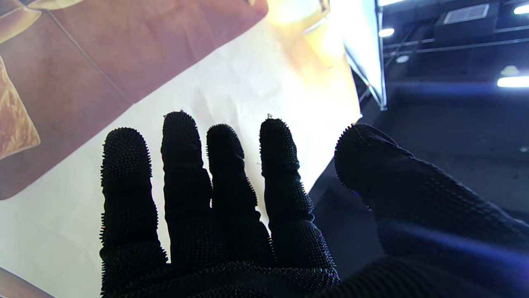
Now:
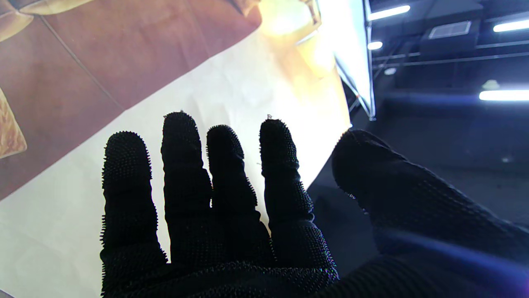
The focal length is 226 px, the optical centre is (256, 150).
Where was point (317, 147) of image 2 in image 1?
[326, 139]
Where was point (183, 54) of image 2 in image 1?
[189, 45]
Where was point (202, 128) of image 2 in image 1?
[207, 123]
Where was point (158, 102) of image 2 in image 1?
[165, 95]
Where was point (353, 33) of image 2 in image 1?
[364, 20]
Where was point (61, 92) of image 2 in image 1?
[70, 86]
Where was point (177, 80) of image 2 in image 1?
[183, 72]
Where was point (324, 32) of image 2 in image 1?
[333, 20]
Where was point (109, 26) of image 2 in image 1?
[115, 19]
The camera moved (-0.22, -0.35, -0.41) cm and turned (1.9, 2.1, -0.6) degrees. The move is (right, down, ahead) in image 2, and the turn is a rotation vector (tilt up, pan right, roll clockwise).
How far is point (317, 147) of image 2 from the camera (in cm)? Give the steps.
In image 1: (326, 139)
Lens distortion: small
With the camera's turn undone = (326, 139) rotated by (-1.9, -2.1, 0.6) degrees = (317, 147)
Shift in x = 317 - 317 = 0 px, too small to triangulate
Estimated depth ≈ 126.9 cm
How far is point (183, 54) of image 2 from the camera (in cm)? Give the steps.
In image 1: (189, 45)
Lens distortion: small
With the camera's turn undone = (189, 45) rotated by (-1.9, -2.1, 0.6) degrees = (182, 52)
Shift in y = 52 - 54 = -2 px, too small to triangulate
Estimated depth ≈ 75.5 cm
